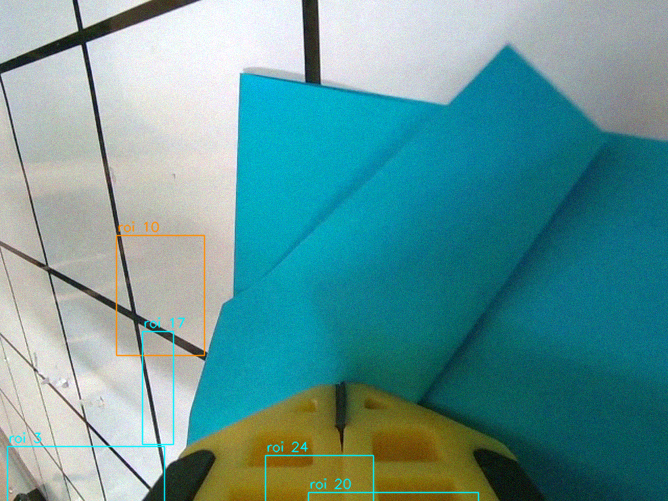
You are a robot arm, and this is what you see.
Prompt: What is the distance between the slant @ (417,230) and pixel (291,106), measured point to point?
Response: Close to 36 millimetres.

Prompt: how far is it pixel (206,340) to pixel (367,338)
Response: Close to 66 millimetres.

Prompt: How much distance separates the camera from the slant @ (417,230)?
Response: 72 millimetres or so.

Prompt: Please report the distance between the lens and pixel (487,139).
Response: The depth is 61 millimetres.

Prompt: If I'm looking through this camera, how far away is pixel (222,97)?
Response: About 96 millimetres from the camera.

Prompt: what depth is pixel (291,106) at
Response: 83 millimetres.

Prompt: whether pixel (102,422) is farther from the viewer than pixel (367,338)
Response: yes

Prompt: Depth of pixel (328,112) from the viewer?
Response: It's about 77 millimetres away.

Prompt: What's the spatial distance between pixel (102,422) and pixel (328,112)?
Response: It comes to 235 millimetres.

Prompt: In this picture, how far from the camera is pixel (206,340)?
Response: Pixel (206,340) sits about 130 millimetres away.

